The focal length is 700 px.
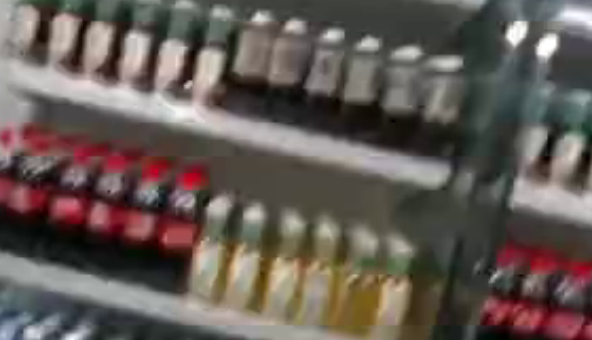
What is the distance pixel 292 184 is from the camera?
131.0cm

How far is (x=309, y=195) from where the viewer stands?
1.317 m

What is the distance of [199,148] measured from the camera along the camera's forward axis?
4.209 feet

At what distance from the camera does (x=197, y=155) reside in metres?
1.285
